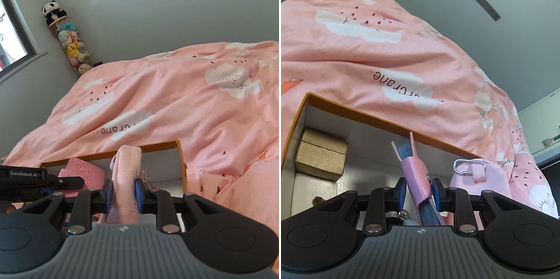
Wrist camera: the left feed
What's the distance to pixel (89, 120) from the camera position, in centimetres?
Around 45.6 cm.
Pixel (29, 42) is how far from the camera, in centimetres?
Around 127.4 cm.
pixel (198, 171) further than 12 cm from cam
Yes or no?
Yes.
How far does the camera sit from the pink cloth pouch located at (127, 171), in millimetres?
Around 133 mm.
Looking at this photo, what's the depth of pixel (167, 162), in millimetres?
Around 265 mm.
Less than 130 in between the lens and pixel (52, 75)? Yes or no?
Yes.
